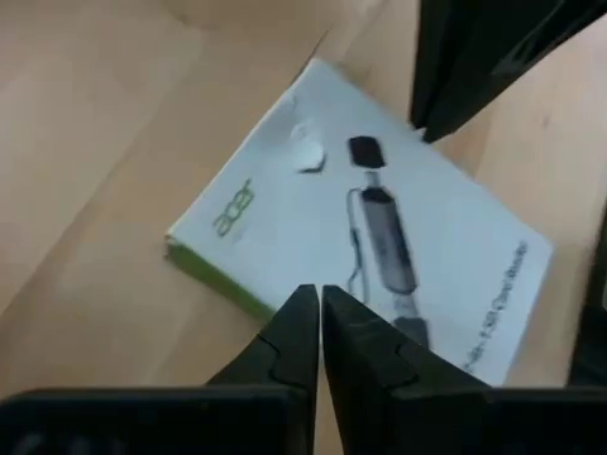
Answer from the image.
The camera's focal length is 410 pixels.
In this image, the depth of the spot at (x=23, y=212) is roughly 11.9 cm.
In this image, the depth of the spot at (x=3, y=309) is roughly 11.1 cm.
In this image, the depth of the spot at (x=505, y=355) is roughly 15.8 cm.
In this image, the depth of the spot at (x=163, y=209) is roughly 13.2 cm.
In this image, the depth of the spot at (x=598, y=152) is roughly 20.5 cm.
In this image, the depth of the spot at (x=344, y=121) is roughly 15.0 cm.
The spot at (x=163, y=209) and the spot at (x=380, y=257) are 7.4 cm apart.
The spot at (x=380, y=257) sits 14.1 cm from the camera.
